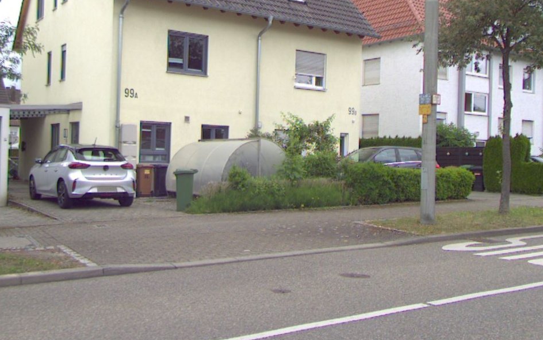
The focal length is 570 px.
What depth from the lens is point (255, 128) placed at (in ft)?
56.0

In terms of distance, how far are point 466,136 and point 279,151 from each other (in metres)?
15.9

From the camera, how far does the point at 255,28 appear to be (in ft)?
61.3

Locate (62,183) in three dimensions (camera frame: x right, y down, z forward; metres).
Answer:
(-4.64, 0.29, 12.21)

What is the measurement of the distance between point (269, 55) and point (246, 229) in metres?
10.5

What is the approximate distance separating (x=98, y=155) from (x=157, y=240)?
477 cm

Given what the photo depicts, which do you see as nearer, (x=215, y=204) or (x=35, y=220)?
(x=35, y=220)

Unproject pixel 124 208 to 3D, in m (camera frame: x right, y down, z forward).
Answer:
(-2.98, 0.76, 11.24)

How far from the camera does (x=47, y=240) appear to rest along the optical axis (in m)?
8.12

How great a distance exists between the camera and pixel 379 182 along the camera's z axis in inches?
601

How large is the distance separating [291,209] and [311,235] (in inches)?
109

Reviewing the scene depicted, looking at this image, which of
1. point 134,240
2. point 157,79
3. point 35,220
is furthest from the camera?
point 157,79

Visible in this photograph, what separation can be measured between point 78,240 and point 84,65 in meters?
10.5

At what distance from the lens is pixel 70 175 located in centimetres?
1217

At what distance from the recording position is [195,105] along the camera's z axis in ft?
57.8

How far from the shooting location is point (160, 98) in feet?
55.3

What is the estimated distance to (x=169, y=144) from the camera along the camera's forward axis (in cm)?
1713

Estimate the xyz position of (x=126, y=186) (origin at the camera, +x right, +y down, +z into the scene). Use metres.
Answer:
(-3.36, 0.37, 12.90)

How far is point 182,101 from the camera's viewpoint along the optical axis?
56.7 feet

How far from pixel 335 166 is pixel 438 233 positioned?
6.26 metres

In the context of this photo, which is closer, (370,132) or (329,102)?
(329,102)

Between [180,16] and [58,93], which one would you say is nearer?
[180,16]

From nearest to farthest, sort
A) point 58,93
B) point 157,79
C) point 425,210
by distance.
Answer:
point 425,210, point 157,79, point 58,93
